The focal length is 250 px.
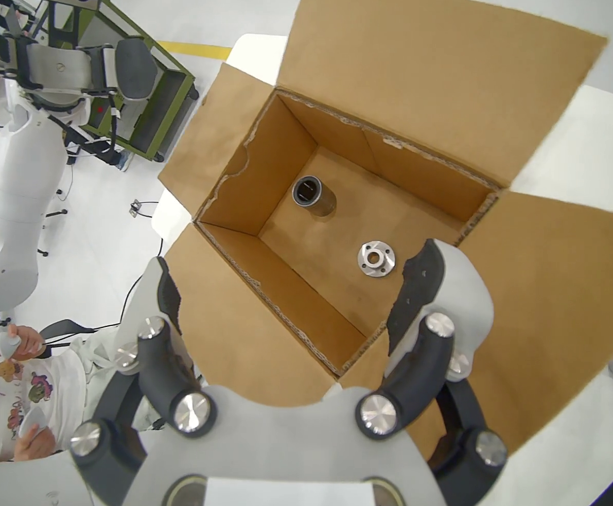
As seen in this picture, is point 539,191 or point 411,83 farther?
point 539,191

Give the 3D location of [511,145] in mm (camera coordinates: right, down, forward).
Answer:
(162, -84, 187)

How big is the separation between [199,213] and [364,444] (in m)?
0.380

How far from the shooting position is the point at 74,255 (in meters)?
2.045

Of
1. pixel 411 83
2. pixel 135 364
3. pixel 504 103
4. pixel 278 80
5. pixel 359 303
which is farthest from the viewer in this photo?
pixel 359 303

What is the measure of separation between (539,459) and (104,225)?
261.0 centimetres

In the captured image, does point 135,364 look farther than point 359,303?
No

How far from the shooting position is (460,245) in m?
0.213

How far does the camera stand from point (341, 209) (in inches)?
16.86

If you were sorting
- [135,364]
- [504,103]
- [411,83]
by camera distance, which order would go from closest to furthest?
[135,364] → [504,103] → [411,83]

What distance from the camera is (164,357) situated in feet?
0.236

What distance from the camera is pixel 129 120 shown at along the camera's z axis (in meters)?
1.551

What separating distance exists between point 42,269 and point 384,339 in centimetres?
351.8

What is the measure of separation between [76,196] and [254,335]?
9.929ft

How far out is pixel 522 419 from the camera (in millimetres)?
126

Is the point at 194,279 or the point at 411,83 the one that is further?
the point at 194,279

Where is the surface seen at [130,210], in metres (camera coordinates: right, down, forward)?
(-1.340, -0.320, 1.761)

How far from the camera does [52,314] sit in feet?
6.747

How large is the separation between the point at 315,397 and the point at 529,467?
0.989ft

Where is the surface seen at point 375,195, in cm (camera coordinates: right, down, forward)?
(11.1, -9.4, 40.4)

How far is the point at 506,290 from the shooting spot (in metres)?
0.166

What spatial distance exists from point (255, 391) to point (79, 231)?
2761 millimetres

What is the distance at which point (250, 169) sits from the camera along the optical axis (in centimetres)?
38.3
